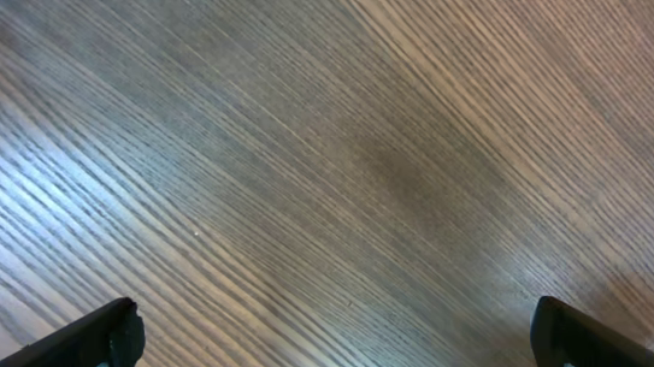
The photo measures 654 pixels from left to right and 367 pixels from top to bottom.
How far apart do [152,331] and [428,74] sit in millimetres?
193

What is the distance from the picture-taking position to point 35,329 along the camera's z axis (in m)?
0.21

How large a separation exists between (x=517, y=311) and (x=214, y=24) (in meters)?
0.21

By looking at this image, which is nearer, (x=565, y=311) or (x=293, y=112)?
(x=565, y=311)

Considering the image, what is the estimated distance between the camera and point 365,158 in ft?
0.60

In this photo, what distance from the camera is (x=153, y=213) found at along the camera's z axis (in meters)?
0.19

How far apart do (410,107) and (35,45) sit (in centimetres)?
16.7

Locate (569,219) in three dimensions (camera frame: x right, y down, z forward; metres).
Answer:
(0.122, 0.018, 0.192)

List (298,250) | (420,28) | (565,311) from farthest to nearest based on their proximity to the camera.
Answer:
1. (298,250)
2. (420,28)
3. (565,311)

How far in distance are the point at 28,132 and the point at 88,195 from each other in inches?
1.49

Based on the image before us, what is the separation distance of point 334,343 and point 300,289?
38 millimetres

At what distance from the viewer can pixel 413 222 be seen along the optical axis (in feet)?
0.63

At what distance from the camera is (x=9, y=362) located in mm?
66

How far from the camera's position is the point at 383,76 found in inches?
6.86

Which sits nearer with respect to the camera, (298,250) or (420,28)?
(420,28)

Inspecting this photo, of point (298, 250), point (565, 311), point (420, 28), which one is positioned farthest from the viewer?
point (298, 250)

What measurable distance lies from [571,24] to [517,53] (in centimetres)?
2.6

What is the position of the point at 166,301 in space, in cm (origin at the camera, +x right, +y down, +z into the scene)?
(-8.4, 6.2, 20.6)

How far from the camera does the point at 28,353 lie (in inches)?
2.71

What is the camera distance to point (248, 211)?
19.2 centimetres

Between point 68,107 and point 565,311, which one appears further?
point 68,107

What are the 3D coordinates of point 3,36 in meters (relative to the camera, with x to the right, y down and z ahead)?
(-0.140, -0.064, 0.171)

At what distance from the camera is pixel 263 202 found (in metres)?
0.19
